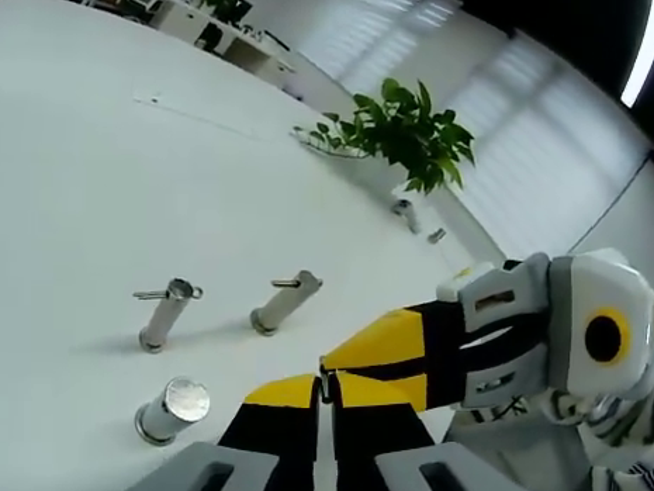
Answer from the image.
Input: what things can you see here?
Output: there's a white table with some shiny metal cylinders on it, a leafy plant, robot grippers with yellow tips, and window blinds and desks in the background.
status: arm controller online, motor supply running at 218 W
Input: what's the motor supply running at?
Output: the motor supply is running at 218 W.
Input: Distance of the short upright steel pins at pixel (162, 318) from the lens in millimetres? No need to be exact. Write numbers in words.
Output: one hundred forty-two millimetres
Input: Does the gap between the lens and the spot at pixel (128, 186) exceed 460 millimetres? (yes/no)
Output: no
Input: What's the range from the camera to the spot at pixel (478, 68) in millimetres? No need to be exact. Write numbers in words.
Output: two thousand one hundred ninety-eight millimetres
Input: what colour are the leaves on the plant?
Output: green
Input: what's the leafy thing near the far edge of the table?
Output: a plant
